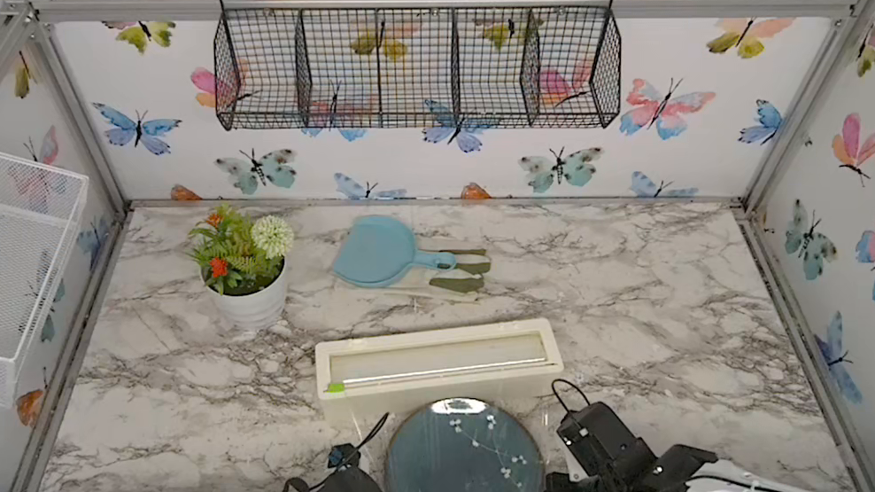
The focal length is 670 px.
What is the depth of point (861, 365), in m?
1.020
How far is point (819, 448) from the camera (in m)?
0.941
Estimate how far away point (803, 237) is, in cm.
112.7
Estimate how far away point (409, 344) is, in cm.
96.7
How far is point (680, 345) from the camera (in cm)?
104.3
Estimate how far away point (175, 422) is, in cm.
95.7
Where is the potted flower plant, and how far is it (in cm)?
(242, 262), 90.4 cm
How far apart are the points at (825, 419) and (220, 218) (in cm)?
92.9
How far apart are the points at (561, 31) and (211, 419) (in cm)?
75.4
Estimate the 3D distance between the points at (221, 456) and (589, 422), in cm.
51.4
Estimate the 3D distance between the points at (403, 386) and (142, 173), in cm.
65.7
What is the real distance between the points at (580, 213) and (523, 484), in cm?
54.3
